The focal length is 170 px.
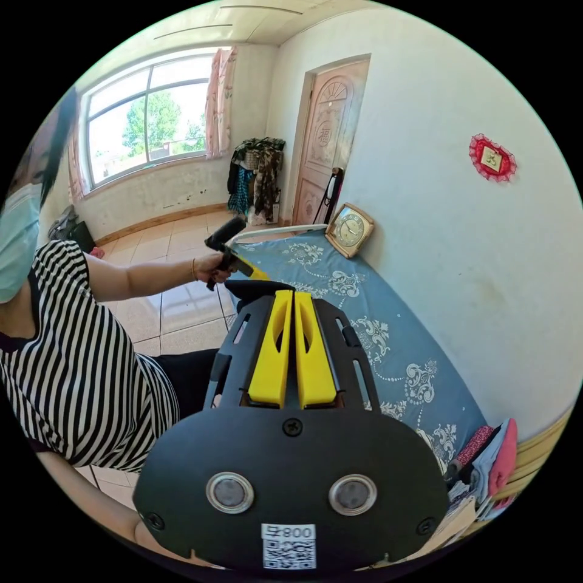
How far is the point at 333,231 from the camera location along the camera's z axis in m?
1.503

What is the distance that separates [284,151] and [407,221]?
6.916 ft

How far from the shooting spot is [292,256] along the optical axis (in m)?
1.304

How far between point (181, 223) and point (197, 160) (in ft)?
3.974

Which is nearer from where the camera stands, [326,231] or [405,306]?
[405,306]

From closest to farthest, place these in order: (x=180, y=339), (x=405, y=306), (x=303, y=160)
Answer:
(x=405, y=306)
(x=180, y=339)
(x=303, y=160)

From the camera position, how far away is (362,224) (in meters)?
1.247

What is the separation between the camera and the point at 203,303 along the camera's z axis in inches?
62.05

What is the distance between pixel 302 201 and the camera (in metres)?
2.191

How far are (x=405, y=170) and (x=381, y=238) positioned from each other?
21.60 inches

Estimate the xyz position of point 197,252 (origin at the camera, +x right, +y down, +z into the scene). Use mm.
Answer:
(-1317, -590, 2066)

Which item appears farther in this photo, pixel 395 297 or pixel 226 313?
pixel 226 313

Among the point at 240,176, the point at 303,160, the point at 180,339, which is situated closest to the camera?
the point at 180,339

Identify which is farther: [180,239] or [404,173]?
[180,239]

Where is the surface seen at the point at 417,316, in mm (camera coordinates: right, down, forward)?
(906, 145, 1053)

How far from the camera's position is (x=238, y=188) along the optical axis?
94.87 inches

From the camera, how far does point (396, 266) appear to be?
1143mm

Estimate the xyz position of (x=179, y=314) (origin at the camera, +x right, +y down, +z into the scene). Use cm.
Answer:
(-113.4, 18.4, 145.5)

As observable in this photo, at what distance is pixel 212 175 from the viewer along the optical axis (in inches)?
95.97

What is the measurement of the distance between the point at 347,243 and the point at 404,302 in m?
0.681

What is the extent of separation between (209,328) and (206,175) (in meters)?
2.792

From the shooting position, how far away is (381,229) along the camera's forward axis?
45.87 inches

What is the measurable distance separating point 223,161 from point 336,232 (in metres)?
2.593
